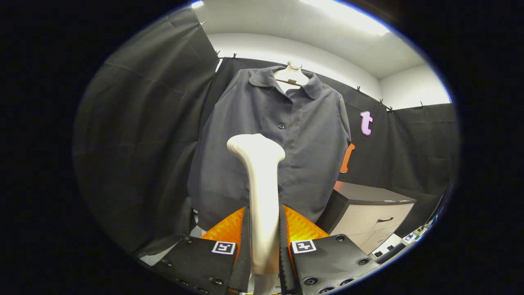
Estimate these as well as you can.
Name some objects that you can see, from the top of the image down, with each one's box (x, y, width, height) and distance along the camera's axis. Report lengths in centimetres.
1. black curtain: [200, 57, 188, 131]; 110.1 cm
2. white clothes hanger: [273, 61, 37, 31]; 43.7 cm
3. dark gray shirt: [188, 66, 162, 164]; 40.0 cm

